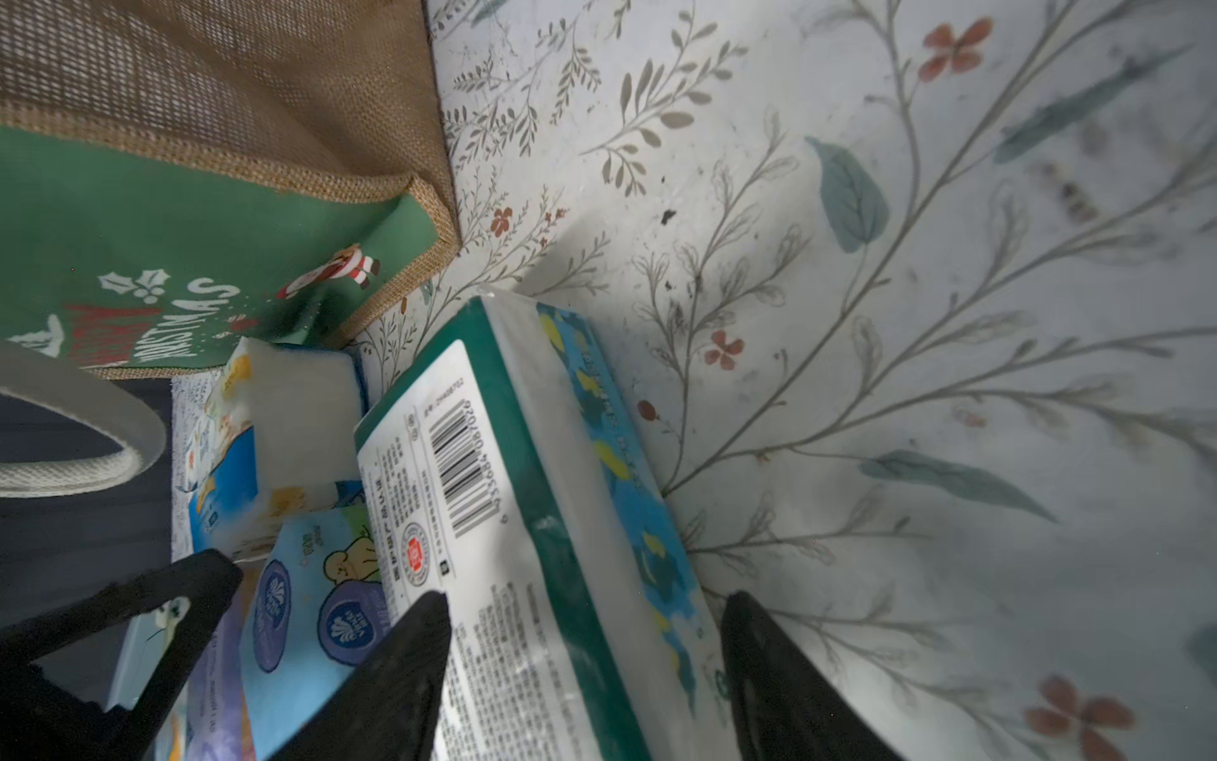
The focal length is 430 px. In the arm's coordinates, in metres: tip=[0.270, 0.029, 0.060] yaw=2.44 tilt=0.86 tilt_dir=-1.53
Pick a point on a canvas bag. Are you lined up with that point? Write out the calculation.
Canvas bag: at (225, 188)
Where the gripper would land if it went straight down: (592, 617)
Offset right in the image ≈ -0.146 m
Offset up in the image ≈ 0.124 m
Image right, in the arm's axes = (cos(yaw), sin(yaw)) = (cos(2.44), sin(2.44)) = (-0.764, 0.645)
Image up, in the arm's axes = (-sin(yaw), cos(yaw)) = (-0.645, -0.764)
Move = offset right × image right + offset up × image up = -0.146 × (-0.764, 0.645) + 0.124 × (-0.645, -0.764) = (0.032, -0.189) m
Target = tip + move = (0.270, 0.029) + (0.032, -0.189) = (0.302, -0.160) m
Length of the move = √(0.032² + (-0.189)²) = 0.192 m
Lined up (within 0.02 m)? 0.192 ≥ 0.02, so no
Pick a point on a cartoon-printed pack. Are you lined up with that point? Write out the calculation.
Cartoon-printed pack: at (268, 458)
Where the gripper would land if it went straight down: (592, 617)
Offset right in the image ≈ -0.212 m
Offset up in the image ≈ 0.024 m
Image right, in the arm's axes = (cos(yaw), sin(yaw)) = (cos(2.44), sin(2.44)) = (-0.764, 0.645)
Image up, in the arm's axes = (-sin(yaw), cos(yaw)) = (-0.645, -0.764)
Move = offset right × image right + offset up × image up = -0.212 × (-0.764, 0.645) + 0.024 × (-0.645, -0.764) = (0.146, -0.155) m
Target = tip + move = (0.270, 0.029) + (0.146, -0.155) = (0.416, -0.126) m
Length of the move = √(0.146² + (-0.155)²) = 0.213 m
Lined up (within 0.02 m)? 0.213 ≥ 0.02, so no
